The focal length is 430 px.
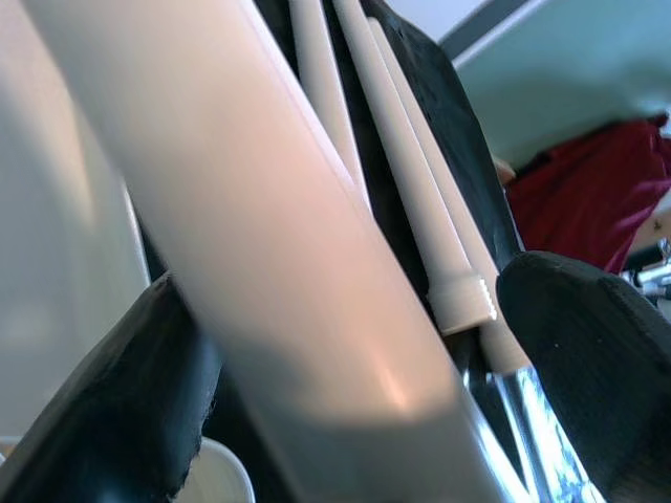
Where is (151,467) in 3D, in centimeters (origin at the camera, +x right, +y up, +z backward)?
(-2.9, -3.3, -6.5)

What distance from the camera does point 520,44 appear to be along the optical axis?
0.843m

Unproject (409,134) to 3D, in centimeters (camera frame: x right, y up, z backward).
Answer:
(6.3, 10.7, -39.7)

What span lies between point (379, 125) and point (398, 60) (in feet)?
0.545

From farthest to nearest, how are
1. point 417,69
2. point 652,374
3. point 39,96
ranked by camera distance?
point 417,69
point 39,96
point 652,374

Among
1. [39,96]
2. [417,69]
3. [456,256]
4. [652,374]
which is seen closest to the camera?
[652,374]

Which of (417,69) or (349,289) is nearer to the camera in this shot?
(349,289)

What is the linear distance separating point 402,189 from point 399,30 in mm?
324

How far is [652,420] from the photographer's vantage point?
0.061 metres

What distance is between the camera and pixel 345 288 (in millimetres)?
72

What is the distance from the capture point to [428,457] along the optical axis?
69 millimetres

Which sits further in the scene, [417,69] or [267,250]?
[417,69]

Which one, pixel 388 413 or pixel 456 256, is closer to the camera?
pixel 388 413

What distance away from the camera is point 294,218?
0.071 metres

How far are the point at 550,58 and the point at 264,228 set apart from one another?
101.3cm

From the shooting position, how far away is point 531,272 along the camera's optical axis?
0.088 metres

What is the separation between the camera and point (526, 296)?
0.089 m

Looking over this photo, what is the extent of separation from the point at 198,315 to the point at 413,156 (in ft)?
1.120

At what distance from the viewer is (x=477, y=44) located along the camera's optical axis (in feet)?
2.695

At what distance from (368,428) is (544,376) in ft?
0.127

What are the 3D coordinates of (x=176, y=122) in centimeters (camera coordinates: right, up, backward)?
(-2.7, 2.1, -6.9)

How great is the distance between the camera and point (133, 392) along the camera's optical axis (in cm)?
6.1

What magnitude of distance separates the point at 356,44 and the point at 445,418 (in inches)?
16.88
